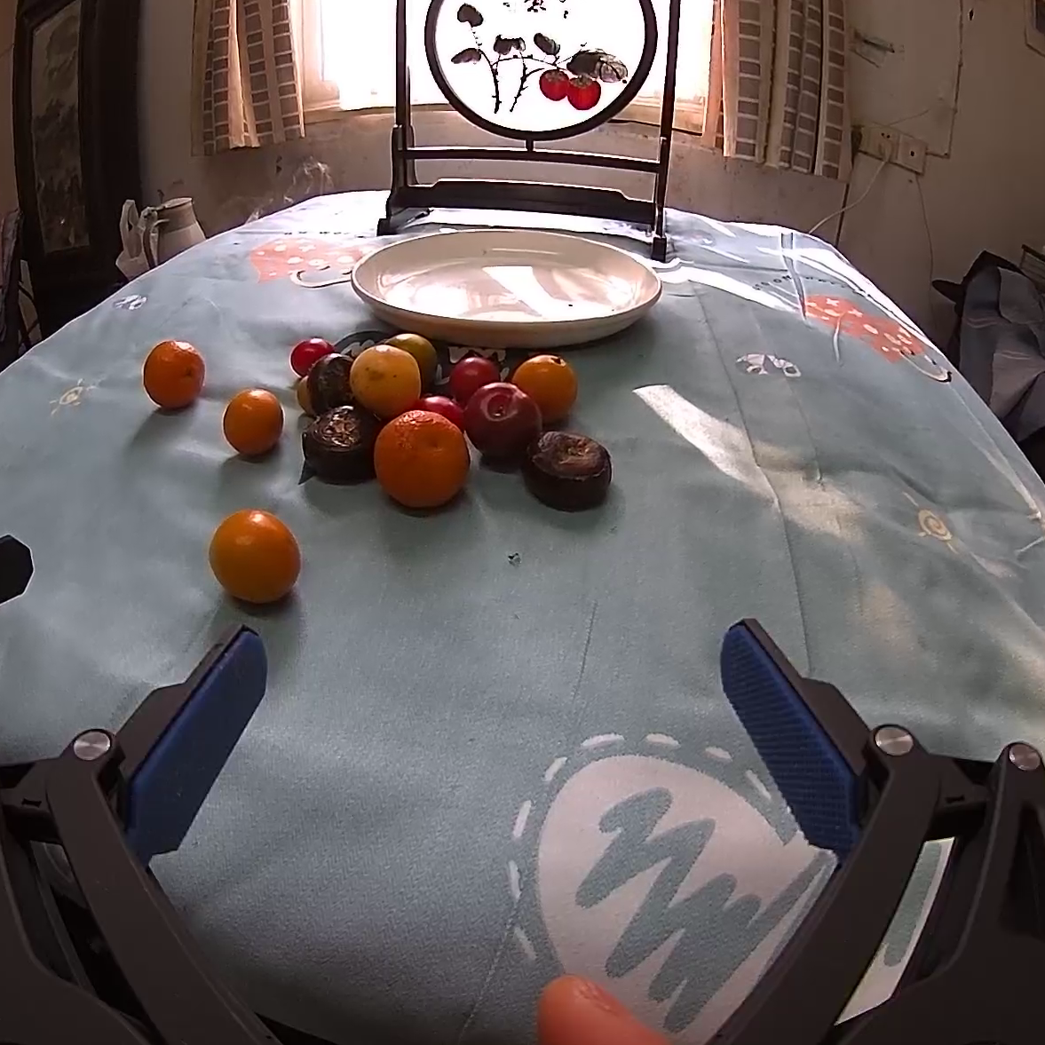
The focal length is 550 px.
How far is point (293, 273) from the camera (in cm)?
50.8
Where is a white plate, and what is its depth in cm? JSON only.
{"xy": [481, 286], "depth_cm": 46.6}
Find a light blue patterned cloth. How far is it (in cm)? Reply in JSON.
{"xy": [495, 775], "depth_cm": 14.5}
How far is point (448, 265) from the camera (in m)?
0.506
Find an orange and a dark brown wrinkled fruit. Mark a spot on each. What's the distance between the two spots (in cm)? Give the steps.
Orange: pixel (422, 455), depth ≈ 23.8 cm
Dark brown wrinkled fruit: pixel (565, 466), depth ≈ 25.0 cm
Gap in the image plane ≈ 6.4 cm
Depth gap = 25.0 − 23.8 = 1.2 cm
Total distance = √(gap in the image plane² + depth gap²) = √(6.4² + 1.2²) = 6.5 cm
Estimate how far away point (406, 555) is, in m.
0.228
